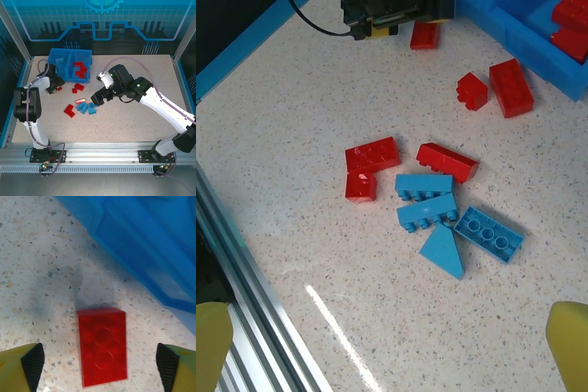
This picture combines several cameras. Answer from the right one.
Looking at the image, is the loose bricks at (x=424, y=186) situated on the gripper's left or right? My answer: right.
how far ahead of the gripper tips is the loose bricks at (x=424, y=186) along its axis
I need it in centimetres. The loose bricks at (x=424, y=186) is 25.4 centimetres ahead.
